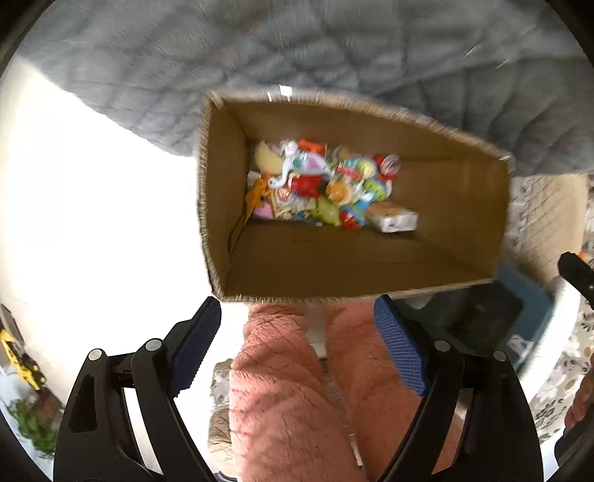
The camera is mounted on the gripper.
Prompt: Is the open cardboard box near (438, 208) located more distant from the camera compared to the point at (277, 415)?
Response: yes

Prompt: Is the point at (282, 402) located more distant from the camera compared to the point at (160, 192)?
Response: no

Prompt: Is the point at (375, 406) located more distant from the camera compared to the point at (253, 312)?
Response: no

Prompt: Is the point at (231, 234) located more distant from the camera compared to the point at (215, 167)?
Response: yes

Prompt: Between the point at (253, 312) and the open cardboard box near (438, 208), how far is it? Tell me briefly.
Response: approx 445 millimeters

